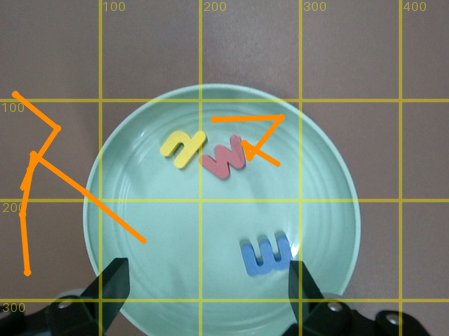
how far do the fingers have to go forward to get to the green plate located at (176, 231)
5.6 centimeters
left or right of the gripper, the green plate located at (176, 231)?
left
